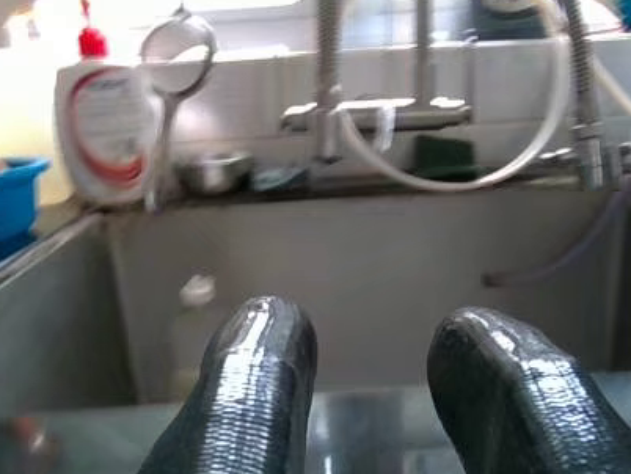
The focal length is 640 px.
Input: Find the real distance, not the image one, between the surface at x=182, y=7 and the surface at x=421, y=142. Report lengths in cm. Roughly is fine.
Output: around 27 cm
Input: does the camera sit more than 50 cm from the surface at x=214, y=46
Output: yes
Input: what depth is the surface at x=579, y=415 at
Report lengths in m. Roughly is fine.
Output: around 0.06 m
